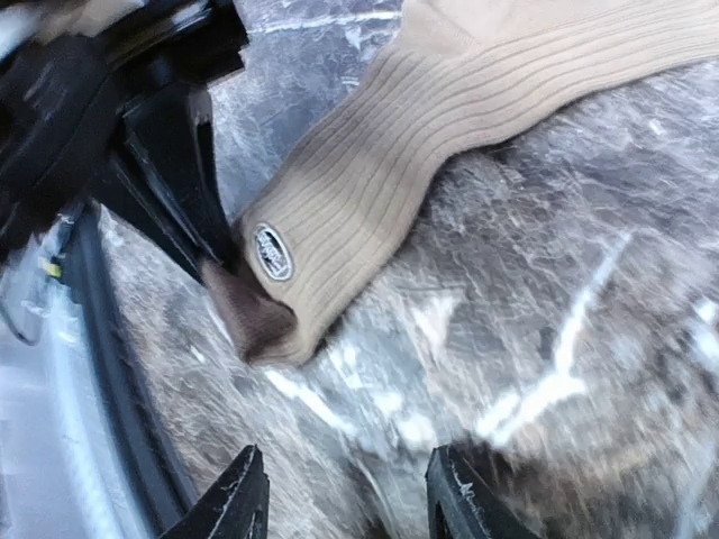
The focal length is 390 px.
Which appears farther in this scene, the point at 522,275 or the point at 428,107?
the point at 428,107

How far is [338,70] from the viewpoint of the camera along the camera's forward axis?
0.168 meters

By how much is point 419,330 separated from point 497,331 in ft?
0.077

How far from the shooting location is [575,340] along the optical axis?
0.088m

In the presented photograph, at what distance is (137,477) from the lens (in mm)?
167

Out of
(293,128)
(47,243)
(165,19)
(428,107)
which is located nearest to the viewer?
(165,19)

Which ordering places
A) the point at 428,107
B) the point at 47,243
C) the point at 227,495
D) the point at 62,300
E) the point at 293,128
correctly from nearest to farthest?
the point at 227,495 < the point at 428,107 < the point at 293,128 < the point at 62,300 < the point at 47,243

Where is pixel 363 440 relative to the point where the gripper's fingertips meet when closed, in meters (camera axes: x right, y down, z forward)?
(0.004, 0.001, 0.017)

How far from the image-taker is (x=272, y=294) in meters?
0.140

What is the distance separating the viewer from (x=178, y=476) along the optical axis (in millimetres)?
150

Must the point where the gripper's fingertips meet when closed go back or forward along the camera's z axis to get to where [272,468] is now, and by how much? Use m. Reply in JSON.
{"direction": "forward", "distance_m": 0.031}

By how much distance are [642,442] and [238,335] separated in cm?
12.5

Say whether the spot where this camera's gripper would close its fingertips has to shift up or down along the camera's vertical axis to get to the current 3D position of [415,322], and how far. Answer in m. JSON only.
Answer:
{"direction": "up", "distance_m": 0.036}

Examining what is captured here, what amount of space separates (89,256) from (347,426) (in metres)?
0.283

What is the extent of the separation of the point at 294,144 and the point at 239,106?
0.224ft

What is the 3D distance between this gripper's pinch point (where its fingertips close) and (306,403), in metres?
0.036

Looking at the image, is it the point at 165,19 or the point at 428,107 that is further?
the point at 428,107

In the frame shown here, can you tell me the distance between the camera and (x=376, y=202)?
0.429 ft

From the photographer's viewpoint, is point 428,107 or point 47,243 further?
point 47,243

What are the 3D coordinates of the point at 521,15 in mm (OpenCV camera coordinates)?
(67, -99, 116)

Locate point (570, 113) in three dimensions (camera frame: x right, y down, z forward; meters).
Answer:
(0.072, -0.051, 0.104)

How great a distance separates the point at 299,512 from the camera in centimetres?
11.4

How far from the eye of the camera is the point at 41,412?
10.60 inches

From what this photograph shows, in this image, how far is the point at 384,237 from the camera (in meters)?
0.126

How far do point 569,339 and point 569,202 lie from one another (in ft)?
0.129

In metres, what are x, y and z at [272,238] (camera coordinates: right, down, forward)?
(-0.029, -0.012, 0.145)

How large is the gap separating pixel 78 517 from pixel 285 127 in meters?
0.300
